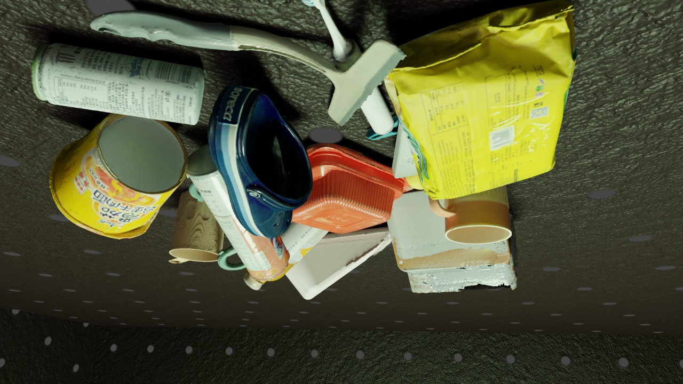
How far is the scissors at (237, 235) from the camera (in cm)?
76.6
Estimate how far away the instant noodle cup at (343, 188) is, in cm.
70.0
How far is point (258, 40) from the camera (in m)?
0.41
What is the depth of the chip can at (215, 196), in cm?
68.6
